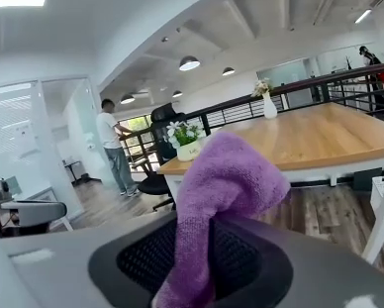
Identify whichever of the cloth near <211, 214> and the spot at <187, 14> lies farther from the camera. Tell me briefly. Answer: That would be the spot at <187, 14>.
Depth to the spot at <303, 136>, please. (in centimeters) Roughly is fine. Tell me briefly. Answer: Around 54 cm.
From where this photo was taken, how far away is the potted plant near <186, 139> in centimeters? Roughly is fine. Tell me briefly. Answer: Roughly 71 cm.
What's the distance to the spot at <279, 182> from the camera position in centimeters? Roughly is fine. Tell me briefly. Answer: Roughly 11 cm.
